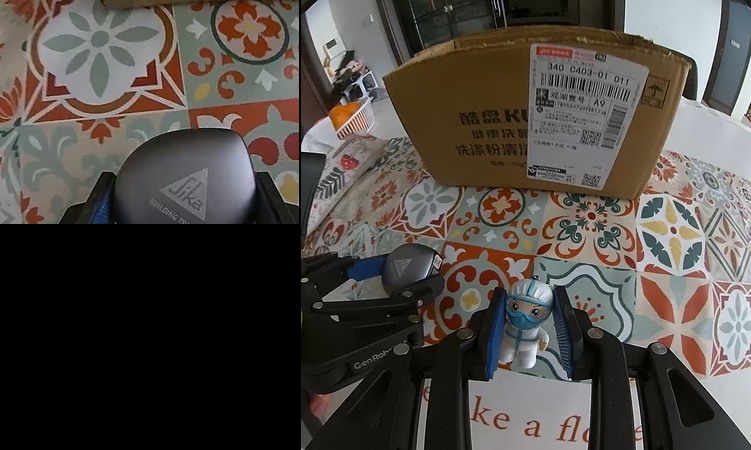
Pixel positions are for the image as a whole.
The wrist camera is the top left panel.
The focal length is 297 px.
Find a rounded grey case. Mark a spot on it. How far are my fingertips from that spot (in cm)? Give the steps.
Where the fingertips would meet: at (183, 181), depth ~ 13.1 cm
Rounded grey case: at (185, 200), depth ~ 9.9 cm
Ahead = object depth - fingertip depth = 9.9 - 13.1 = -3.2 cm
Right of the fingertips ~ 0.1 cm
Down from the fingertips ~ -0.1 cm
Total distance = sqrt(ahead**2 + right**2 + down**2) = sqrt((-3.2)**2 + 0.1**2 + (-0.1)**2) = 3.2 cm
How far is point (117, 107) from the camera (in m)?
0.156
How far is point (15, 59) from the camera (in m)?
0.162
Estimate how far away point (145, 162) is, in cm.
10.6
